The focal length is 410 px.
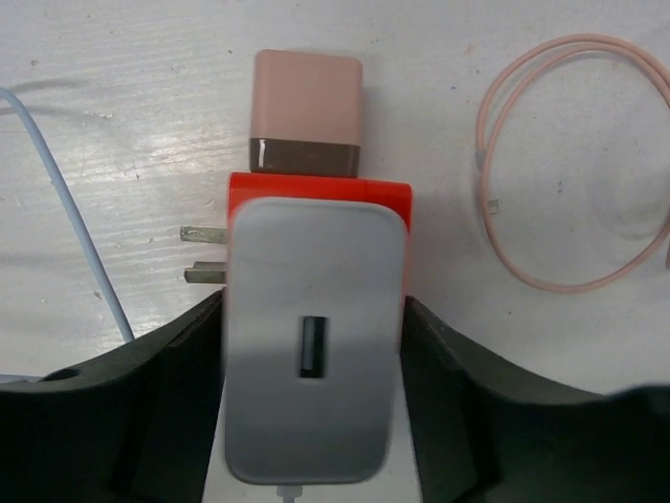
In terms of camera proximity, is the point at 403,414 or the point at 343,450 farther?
the point at 403,414

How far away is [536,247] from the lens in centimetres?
20.2

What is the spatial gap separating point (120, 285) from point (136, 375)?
121 millimetres

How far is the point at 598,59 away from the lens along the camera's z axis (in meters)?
0.194

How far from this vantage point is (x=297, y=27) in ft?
0.579

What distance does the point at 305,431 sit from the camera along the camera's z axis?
4.42 inches

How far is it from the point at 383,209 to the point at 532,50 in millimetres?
138

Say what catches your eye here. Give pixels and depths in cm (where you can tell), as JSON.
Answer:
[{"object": "pale blue cable", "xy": [64, 200]}, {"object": "red adaptor cube", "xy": [319, 195]}, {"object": "white charger block", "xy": [314, 420], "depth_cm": 11.2}]

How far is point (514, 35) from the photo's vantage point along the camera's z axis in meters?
0.188

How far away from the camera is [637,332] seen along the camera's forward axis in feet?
0.705

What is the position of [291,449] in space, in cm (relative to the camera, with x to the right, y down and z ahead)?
(-1.2, 5.4, 11.2)

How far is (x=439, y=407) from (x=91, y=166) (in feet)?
0.551

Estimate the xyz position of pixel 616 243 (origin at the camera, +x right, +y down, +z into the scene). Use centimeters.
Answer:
(14.4, -0.5, 20.7)

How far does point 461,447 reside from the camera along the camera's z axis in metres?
0.077

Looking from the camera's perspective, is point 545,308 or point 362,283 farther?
point 545,308

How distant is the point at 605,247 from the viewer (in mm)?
207

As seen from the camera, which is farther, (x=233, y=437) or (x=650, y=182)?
(x=650, y=182)

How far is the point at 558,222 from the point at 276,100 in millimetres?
149
